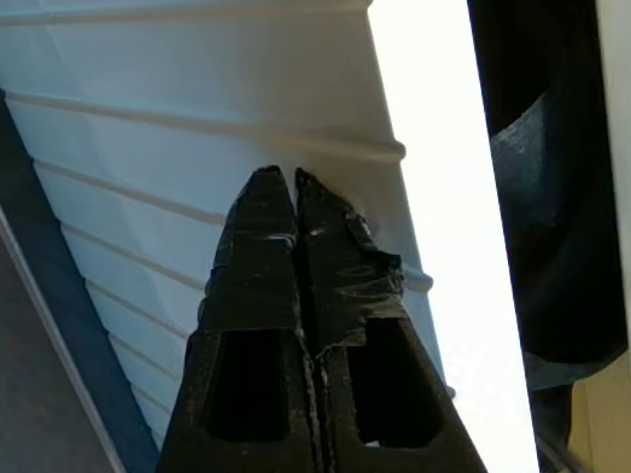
Q1. what is distance between the spot at (70, 457) and the spot at (56, 431)
[a] 5 centimetres [b] 3 centimetres
A1. [b]

Q2. If I'm looking through this camera, how far away is the spot at (16, 447)?
[a] 24 centimetres [b] 53 centimetres
A2. [b]

Q3. Please give distance of the spot at (9, 383) from the spot at (16, 447).
[a] 18 centimetres [b] 9 centimetres [c] 5 centimetres
A3. [c]

